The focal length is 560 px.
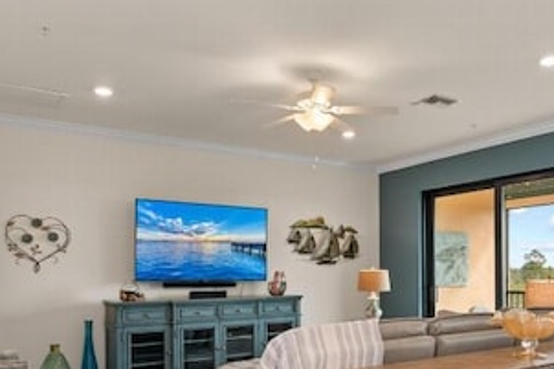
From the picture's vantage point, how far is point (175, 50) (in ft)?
12.7

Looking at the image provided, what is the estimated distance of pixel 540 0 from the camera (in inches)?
118

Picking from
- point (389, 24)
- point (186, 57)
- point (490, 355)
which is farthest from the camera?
point (186, 57)

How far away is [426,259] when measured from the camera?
6.83 metres

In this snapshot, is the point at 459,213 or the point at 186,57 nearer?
the point at 186,57

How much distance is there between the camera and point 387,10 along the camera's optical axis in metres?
3.19

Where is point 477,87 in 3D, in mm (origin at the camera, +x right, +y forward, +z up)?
(1594, 4370, 754)

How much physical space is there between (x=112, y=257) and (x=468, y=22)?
13.5ft

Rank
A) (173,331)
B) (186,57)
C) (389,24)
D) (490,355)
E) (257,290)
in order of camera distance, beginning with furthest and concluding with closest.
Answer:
(257,290), (173,331), (186,57), (389,24), (490,355)

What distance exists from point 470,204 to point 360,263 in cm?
169

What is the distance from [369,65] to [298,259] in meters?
3.45

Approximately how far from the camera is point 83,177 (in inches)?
230

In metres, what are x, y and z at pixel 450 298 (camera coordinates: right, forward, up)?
(2.18, 6.65, -1.42)

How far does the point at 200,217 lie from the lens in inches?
242

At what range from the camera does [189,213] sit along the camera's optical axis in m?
6.09

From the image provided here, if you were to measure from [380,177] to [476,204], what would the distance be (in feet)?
5.08

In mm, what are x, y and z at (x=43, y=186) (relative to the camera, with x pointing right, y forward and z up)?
(-2180, 5648, -57)

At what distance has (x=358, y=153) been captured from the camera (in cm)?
681

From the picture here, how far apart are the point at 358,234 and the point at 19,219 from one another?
3968 mm

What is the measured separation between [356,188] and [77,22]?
462cm

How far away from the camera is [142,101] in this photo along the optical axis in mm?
5023

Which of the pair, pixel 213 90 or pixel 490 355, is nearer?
pixel 490 355

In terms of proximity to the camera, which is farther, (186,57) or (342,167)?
(342,167)
